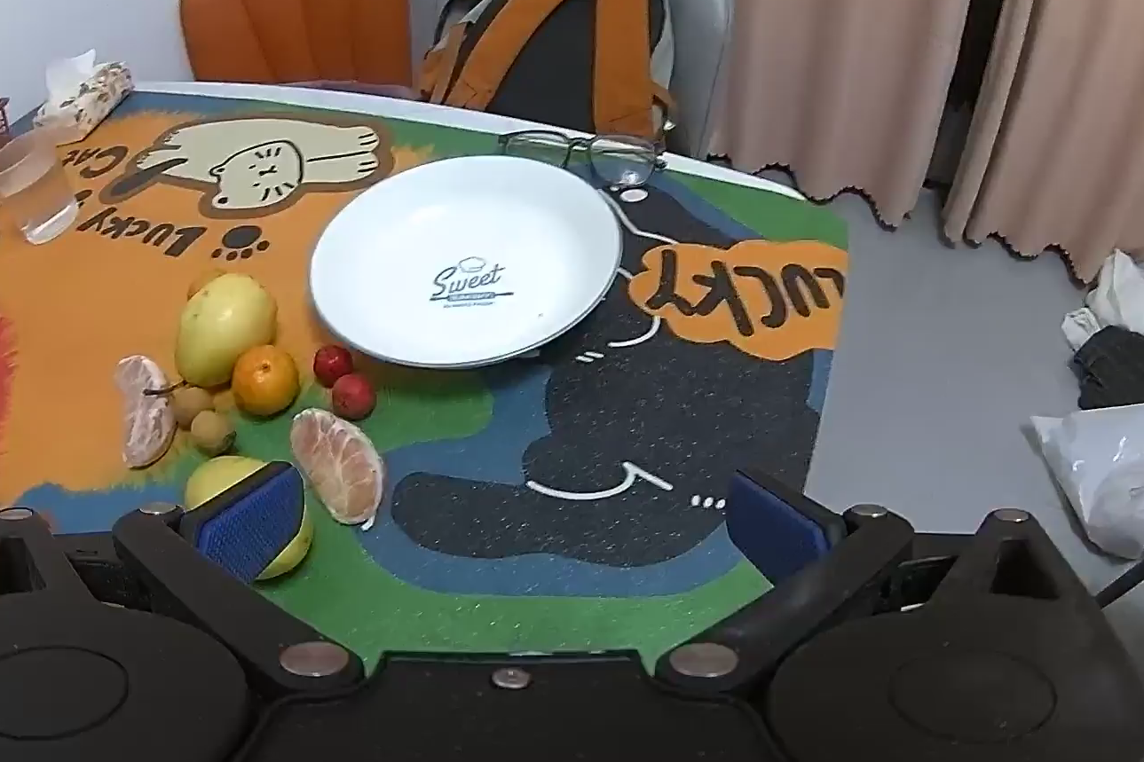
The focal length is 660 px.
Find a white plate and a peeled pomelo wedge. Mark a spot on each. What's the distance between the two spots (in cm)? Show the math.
White plate: pixel (459, 263), depth: about 46.7 cm
Peeled pomelo wedge: pixel (336, 459), depth: about 34.6 cm
Offset in the image plane: about 12.8 cm
Depth offset = 46.7 - 34.6 = 12.1 cm
Straight-line distance = sqrt(offset in the image plane^2 + depth offset^2) = sqrt(12.8^2 + 12.1^2) = 17.6 cm
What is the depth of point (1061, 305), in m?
1.30
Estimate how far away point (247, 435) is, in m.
0.38
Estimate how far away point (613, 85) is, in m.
0.75
